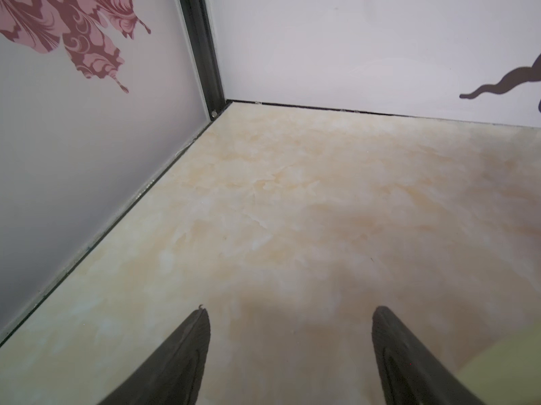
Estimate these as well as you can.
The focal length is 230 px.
estimated depth of the point at (308, 167):
298 millimetres
camera depth of the point at (437, 240):
211 millimetres
nearest to cam (the point at (293, 135)|the point at (127, 360)):
the point at (127, 360)
the point at (443, 315) z distance from camera:
167 millimetres
the point at (301, 369) distance from lens:
154 millimetres
real distance the point at (293, 135) to the point at (301, 369):
287 millimetres
